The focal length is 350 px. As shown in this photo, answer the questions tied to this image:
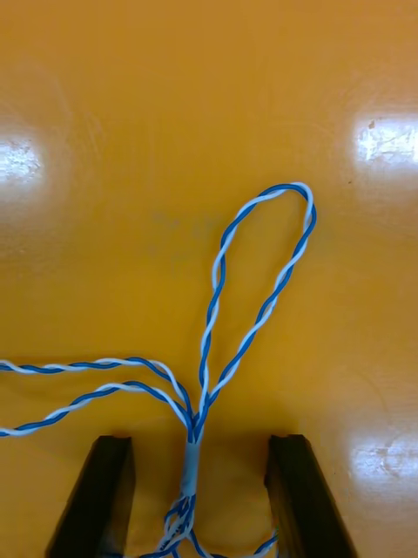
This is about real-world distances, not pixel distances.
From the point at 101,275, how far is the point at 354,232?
6.8 cm

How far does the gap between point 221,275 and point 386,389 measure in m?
0.059

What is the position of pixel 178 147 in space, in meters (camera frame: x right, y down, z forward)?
(-0.006, -0.033, 0.085)

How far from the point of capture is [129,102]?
8.3 cm

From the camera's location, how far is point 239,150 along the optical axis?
0.281 ft

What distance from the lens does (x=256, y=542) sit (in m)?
0.111

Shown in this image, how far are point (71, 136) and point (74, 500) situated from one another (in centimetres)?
8.6

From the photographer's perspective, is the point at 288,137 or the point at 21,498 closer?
the point at 288,137

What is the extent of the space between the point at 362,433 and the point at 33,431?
0.099 meters

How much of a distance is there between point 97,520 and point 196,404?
1.47 inches

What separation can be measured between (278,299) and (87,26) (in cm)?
8.2

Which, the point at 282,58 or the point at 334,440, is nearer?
the point at 282,58

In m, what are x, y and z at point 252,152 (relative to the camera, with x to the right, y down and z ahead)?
(0.013, -0.032, 0.086)

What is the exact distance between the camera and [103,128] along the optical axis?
0.277 ft

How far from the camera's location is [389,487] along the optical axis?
4.21 inches

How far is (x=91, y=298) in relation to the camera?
93mm

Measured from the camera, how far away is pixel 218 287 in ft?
0.304

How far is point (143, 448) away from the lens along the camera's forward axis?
10.3 cm

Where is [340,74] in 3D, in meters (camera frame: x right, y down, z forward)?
(0.034, -0.049, 0.082)

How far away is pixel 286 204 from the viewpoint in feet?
0.291
